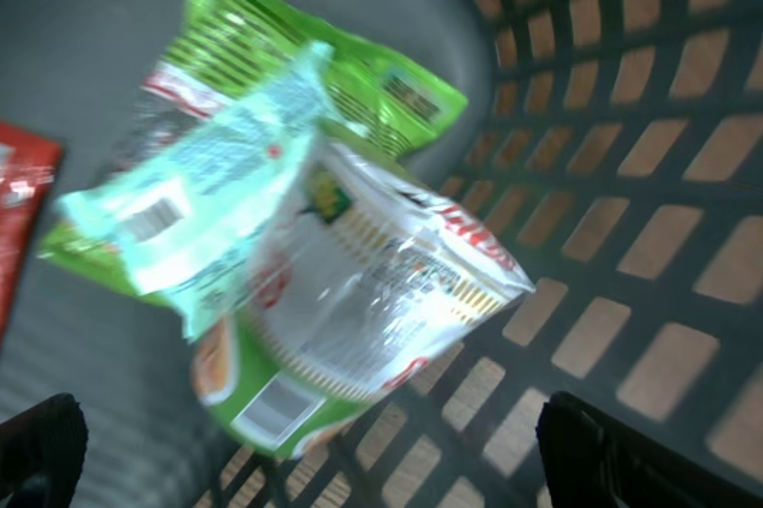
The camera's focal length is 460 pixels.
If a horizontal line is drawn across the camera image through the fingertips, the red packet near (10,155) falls above it.
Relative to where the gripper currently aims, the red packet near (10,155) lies 0.140 m left and 0.021 m up.
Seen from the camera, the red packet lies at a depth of 0.210 m.
